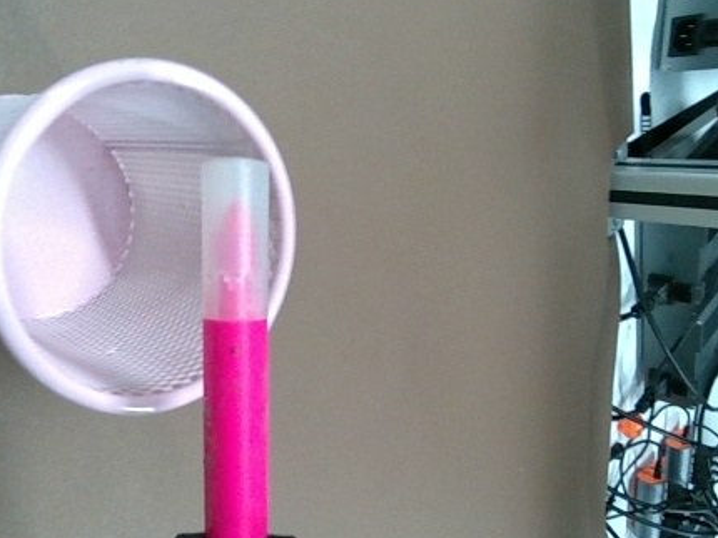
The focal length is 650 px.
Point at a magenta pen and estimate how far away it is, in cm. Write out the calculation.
Location: (234, 181)
Endpoints: (204, 440), (267, 440)
Size in the image = 267 - 204 = 63 px
Real size: about 1.4 cm
Depth = focal length * real size / size in the image = 650 * 1.4 / 63 = 14.4 cm
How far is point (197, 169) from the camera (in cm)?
21.6
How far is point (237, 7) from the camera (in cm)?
28.1
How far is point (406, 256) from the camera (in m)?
0.392
